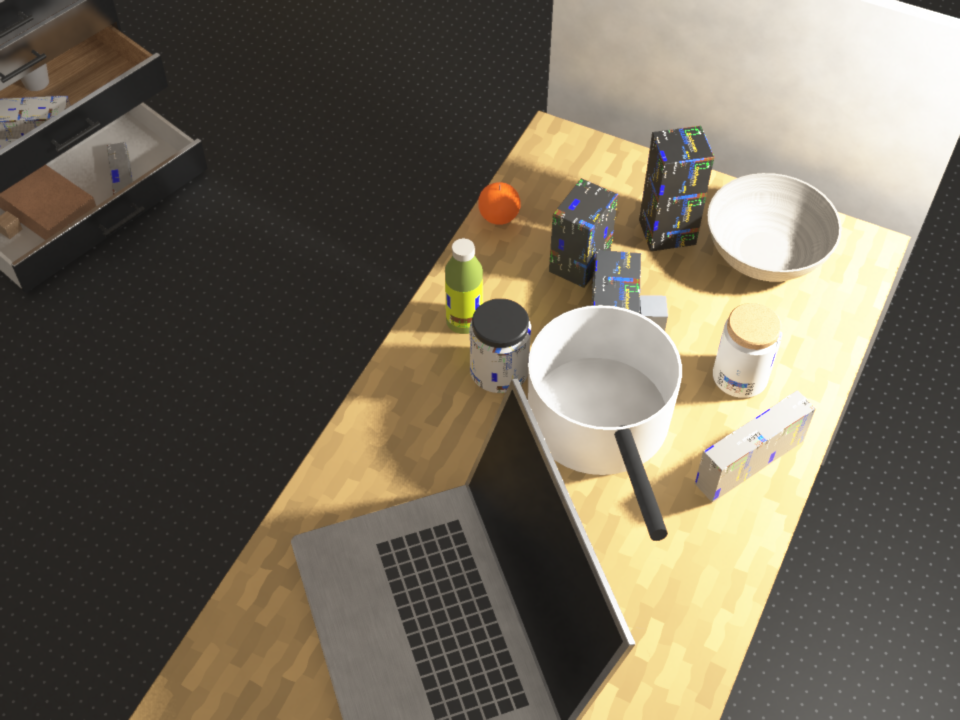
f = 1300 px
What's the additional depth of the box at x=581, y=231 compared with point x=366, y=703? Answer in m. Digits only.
0.30
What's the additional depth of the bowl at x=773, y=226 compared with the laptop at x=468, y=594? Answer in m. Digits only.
0.37
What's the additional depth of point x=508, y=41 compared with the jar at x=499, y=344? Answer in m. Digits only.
1.66
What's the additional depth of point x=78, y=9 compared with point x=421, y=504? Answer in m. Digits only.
1.15
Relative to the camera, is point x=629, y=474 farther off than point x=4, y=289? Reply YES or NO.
NO
